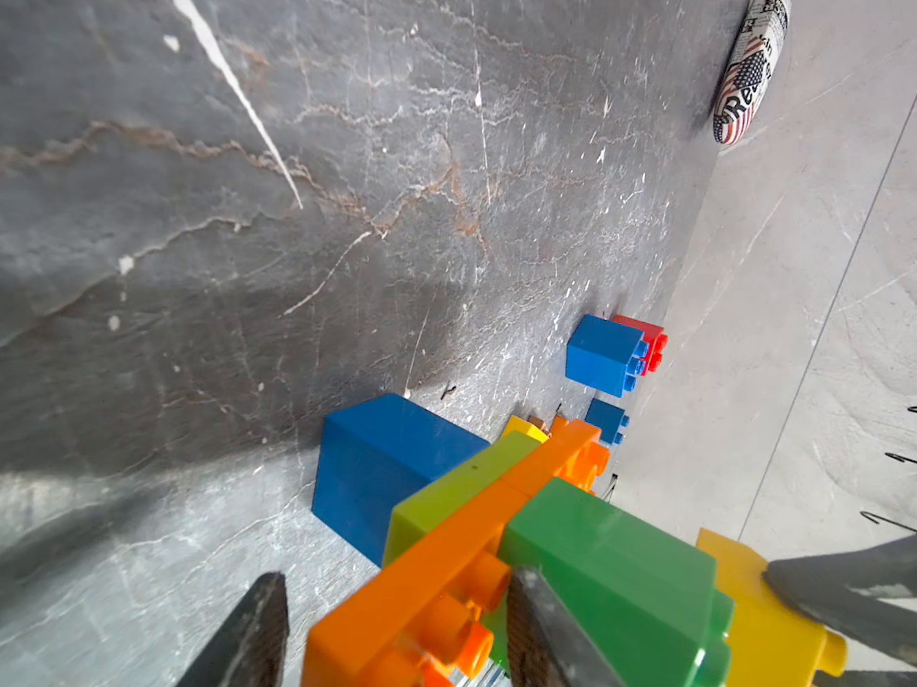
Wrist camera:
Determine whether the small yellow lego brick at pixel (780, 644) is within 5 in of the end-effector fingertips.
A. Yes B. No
A
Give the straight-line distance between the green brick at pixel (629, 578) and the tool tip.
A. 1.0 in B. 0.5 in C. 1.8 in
C
